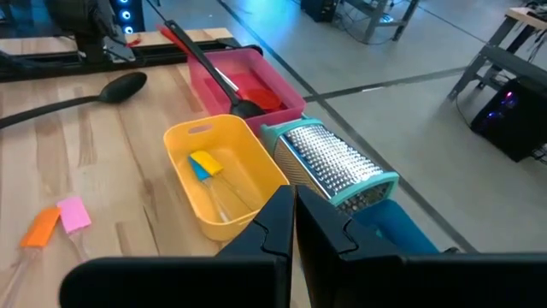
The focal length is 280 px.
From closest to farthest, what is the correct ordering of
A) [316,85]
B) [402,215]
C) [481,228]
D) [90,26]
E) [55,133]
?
[402,215], [55,133], [90,26], [481,228], [316,85]

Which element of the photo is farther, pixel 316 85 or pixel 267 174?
pixel 316 85

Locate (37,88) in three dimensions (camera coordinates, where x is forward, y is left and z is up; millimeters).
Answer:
(575, 491, 133)

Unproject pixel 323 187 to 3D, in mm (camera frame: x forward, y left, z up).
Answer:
(411, -74, -52)

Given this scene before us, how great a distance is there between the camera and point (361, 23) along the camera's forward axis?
3510mm

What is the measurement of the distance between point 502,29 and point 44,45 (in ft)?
9.915

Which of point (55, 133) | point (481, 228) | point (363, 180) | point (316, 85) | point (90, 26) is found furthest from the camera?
point (316, 85)

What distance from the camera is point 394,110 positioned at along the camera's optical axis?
242.6 centimetres

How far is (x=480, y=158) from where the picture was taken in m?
2.176

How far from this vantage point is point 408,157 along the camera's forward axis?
2.028 meters

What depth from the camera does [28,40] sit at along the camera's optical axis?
674 mm

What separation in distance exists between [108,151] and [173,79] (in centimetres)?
26.1

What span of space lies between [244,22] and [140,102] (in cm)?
284.0

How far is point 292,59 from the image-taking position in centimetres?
271.5

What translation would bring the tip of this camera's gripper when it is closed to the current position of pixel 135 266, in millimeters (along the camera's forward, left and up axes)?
(-74, 28, 4)

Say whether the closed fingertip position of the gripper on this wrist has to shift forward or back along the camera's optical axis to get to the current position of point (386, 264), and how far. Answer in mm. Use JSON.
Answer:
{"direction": "back", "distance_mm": 66}

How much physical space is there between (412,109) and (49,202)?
2665 mm

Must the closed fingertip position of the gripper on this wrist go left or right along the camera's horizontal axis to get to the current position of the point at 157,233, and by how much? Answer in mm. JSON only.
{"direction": "left", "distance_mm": 183}

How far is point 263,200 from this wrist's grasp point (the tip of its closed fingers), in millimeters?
382

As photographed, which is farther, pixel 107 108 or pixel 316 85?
pixel 316 85

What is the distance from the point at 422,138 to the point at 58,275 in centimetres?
239.7

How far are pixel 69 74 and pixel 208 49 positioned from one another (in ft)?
1.141

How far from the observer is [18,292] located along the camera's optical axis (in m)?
0.335

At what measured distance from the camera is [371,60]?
3038mm

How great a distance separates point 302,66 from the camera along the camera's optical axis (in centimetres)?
265.5

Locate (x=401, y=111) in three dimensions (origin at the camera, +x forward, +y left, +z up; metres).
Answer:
(2.436, -1.123, 0.359)

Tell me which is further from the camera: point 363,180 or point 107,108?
point 107,108
